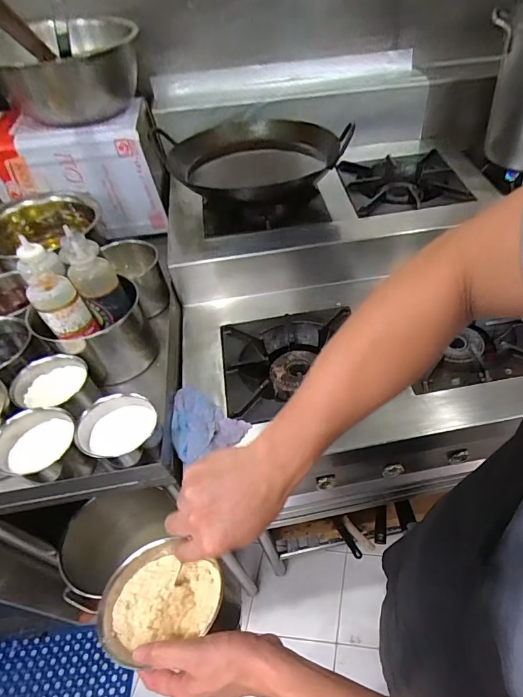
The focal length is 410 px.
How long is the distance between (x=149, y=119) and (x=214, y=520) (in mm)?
1140

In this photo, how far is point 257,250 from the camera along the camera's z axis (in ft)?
3.270

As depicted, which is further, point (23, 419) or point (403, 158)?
point (403, 158)

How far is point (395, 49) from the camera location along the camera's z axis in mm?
1274

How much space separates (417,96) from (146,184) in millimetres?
773

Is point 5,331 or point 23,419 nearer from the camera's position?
point 23,419

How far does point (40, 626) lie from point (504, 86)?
69.72 inches

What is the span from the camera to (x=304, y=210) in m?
1.129

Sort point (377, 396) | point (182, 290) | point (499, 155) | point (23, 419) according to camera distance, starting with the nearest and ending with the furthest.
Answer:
1. point (377, 396)
2. point (23, 419)
3. point (182, 290)
4. point (499, 155)

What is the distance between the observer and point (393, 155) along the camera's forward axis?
1.267m

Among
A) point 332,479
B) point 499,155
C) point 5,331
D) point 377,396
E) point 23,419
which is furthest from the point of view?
point 499,155

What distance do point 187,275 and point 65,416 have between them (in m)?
0.430

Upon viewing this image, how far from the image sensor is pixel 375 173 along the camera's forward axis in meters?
1.209

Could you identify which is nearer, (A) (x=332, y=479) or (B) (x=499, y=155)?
(A) (x=332, y=479)

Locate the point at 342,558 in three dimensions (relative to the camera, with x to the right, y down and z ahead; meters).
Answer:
(0.281, 0.747, 1.257)

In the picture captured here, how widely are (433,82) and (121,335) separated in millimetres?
1082

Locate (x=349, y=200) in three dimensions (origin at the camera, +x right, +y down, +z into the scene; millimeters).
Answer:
(249, -356, 1179)

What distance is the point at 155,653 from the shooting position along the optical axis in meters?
0.316

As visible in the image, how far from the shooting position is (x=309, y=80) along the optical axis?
132.5 cm

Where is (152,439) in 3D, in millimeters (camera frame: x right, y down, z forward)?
(-171, 165, 691)

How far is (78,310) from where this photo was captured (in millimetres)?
784

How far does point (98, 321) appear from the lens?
82.2 cm

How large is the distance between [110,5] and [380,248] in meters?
0.778
